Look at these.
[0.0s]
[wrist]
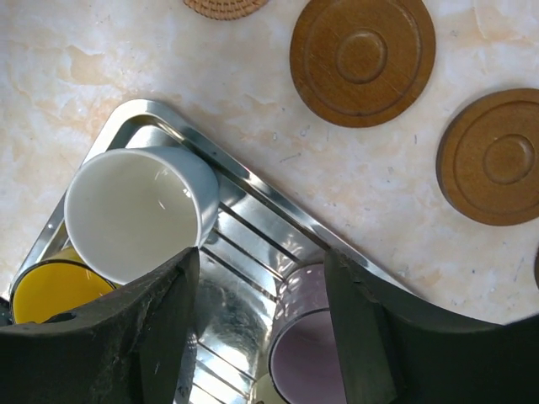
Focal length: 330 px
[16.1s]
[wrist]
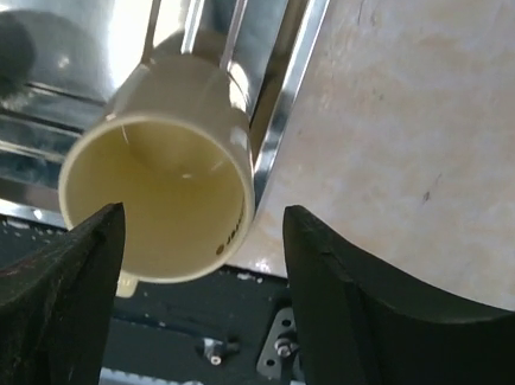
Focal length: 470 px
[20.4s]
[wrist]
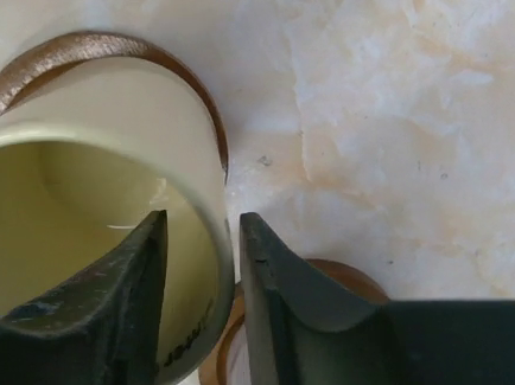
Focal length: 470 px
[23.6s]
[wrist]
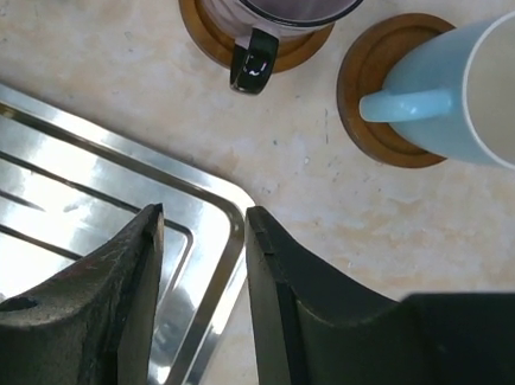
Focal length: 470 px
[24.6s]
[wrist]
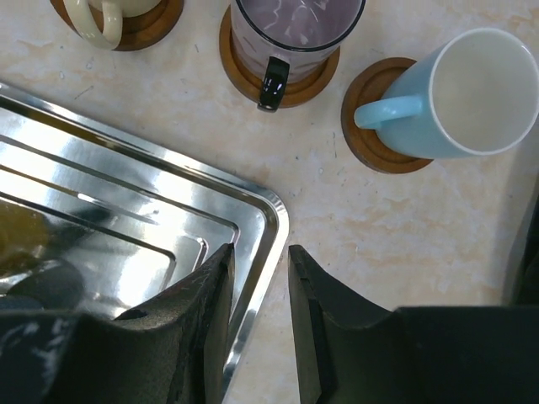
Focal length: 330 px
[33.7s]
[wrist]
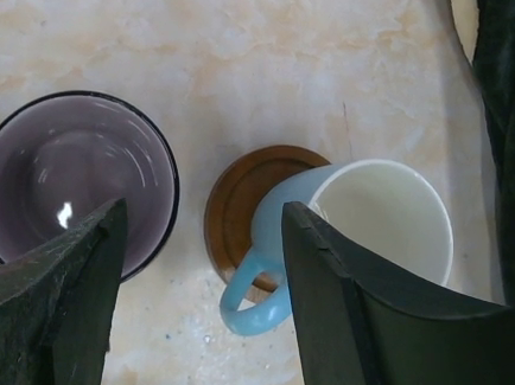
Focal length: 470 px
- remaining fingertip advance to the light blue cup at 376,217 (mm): 62
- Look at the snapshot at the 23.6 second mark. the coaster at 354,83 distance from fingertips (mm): 206
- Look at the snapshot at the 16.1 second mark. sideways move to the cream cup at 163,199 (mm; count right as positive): -24
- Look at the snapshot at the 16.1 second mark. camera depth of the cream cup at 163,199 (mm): 249
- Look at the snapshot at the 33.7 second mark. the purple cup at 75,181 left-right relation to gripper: left
